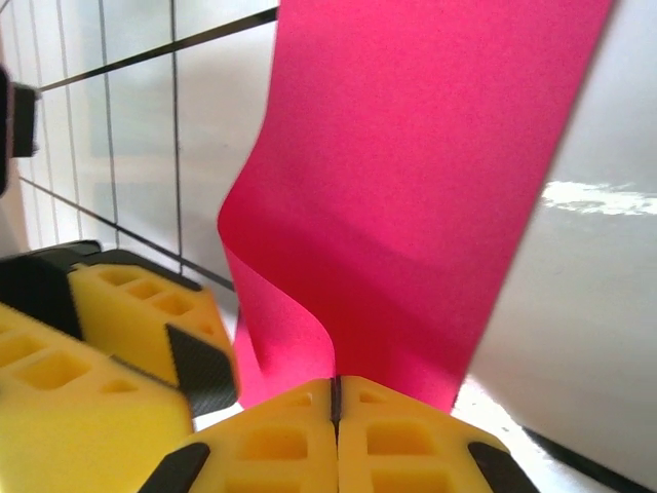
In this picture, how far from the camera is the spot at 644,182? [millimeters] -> ~68 millimeters
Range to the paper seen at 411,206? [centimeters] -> ~10 centimeters
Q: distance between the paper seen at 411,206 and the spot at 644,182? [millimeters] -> ~47 millimeters
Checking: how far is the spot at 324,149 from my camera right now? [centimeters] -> ~12 centimeters
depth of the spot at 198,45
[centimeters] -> ~17 centimeters
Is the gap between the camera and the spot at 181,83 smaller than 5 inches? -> No
